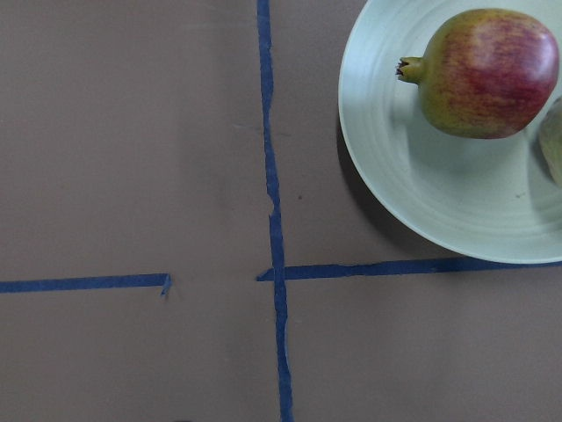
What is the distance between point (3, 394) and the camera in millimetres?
358

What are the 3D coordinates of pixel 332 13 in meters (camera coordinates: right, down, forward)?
(0.039, -0.152, 0.316)

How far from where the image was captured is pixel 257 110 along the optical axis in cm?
32.4

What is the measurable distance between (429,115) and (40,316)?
35.3cm

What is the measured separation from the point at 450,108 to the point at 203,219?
7.81 inches

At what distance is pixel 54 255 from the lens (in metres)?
0.353

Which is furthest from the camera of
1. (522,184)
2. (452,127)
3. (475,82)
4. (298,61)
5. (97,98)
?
(97,98)

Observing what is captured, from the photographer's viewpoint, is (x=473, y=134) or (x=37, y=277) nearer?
(x=473, y=134)

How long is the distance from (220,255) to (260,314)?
0.183 ft

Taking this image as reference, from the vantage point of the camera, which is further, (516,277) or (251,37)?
(251,37)

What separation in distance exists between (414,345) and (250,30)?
0.274 meters

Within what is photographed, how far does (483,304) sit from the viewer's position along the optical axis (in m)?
0.288

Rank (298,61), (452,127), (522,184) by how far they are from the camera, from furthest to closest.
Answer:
(298,61) > (522,184) > (452,127)

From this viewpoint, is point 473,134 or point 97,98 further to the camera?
point 97,98

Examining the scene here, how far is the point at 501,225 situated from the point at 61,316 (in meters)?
0.357

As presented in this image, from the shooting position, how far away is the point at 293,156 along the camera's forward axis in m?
0.317

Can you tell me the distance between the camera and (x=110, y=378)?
33.9cm

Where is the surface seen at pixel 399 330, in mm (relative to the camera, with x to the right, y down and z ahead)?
(86, 88, 298)

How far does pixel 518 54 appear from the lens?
0.706 feet

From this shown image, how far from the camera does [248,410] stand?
12.45 inches

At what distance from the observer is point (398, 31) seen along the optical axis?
292mm

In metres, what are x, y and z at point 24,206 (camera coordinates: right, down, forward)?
(-0.230, -0.003, 0.361)

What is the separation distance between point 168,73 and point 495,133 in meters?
0.252
